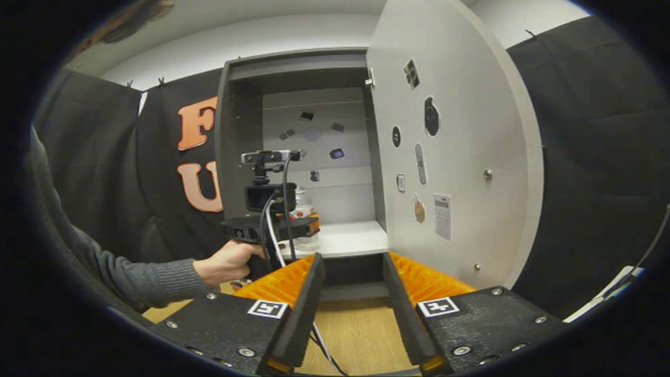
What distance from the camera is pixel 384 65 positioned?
1.089 feet

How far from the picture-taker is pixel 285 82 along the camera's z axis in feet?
1.98

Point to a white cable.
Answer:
[619, 279]

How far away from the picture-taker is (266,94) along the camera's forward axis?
2.479 ft

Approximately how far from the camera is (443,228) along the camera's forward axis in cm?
23.7

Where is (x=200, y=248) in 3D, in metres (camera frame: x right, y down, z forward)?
(-0.735, 0.386, 1.001)

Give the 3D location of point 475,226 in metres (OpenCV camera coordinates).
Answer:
(0.127, 0.042, 0.169)

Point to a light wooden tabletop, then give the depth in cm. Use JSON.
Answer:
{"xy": [359, 335], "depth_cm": 50.7}

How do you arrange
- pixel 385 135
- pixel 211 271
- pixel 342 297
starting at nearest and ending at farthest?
pixel 211 271, pixel 385 135, pixel 342 297

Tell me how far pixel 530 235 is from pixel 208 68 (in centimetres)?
166.6

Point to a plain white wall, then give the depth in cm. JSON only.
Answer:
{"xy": [252, 44], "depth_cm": 117.4}

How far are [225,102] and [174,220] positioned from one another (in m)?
0.89

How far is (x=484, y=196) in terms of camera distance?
5.98 inches

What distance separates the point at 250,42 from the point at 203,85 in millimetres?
568

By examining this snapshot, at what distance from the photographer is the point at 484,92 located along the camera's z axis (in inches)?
4.75

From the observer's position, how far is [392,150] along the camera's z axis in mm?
399

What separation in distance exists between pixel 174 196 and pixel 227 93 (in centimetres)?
82.3

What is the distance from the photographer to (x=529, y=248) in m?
0.11

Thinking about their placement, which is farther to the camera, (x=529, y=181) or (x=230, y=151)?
(x=230, y=151)

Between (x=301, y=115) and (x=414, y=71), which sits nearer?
(x=414, y=71)
